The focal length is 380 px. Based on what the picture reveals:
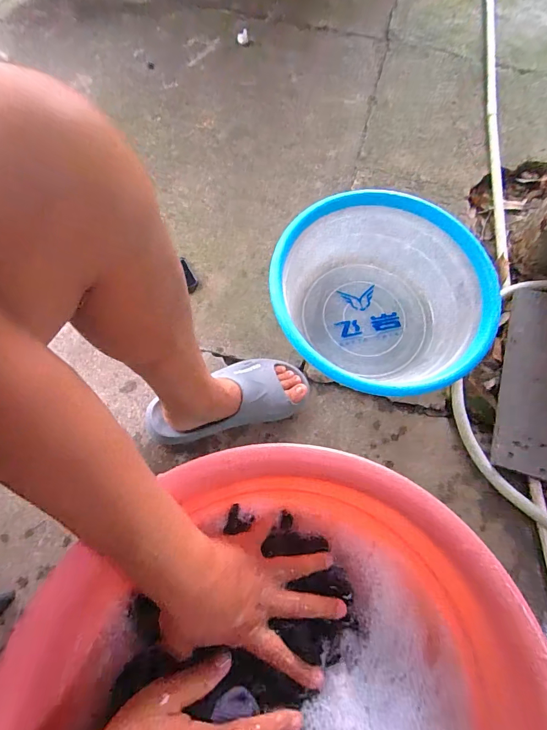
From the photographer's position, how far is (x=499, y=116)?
98.5 centimetres

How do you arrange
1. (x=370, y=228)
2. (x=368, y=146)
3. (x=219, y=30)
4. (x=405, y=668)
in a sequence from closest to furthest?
(x=405, y=668)
(x=370, y=228)
(x=368, y=146)
(x=219, y=30)

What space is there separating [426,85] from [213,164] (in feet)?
2.06

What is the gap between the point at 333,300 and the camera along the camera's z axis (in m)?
0.79

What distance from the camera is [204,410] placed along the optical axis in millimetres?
579

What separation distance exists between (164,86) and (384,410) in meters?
0.97

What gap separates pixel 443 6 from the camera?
3.765ft

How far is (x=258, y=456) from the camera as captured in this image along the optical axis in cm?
36.0

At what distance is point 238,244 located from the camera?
0.83 meters

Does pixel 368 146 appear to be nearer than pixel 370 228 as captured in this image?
No

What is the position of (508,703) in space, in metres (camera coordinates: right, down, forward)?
(0.207, 0.299, 0.334)

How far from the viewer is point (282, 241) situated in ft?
2.07

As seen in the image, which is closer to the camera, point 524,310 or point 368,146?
point 524,310

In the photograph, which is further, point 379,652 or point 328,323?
point 328,323

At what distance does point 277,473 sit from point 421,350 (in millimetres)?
486

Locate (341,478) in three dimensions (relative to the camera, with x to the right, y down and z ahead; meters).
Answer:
(0.066, 0.110, 0.369)

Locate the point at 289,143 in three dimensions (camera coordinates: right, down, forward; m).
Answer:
(0.040, -0.542, 0.928)

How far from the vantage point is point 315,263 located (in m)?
0.77

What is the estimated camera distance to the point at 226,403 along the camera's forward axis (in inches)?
23.03

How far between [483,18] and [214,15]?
79.8cm

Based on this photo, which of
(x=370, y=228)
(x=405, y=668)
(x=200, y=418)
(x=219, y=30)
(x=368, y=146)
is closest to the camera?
(x=405, y=668)

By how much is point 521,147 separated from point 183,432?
1082mm

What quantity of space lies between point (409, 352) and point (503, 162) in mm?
619
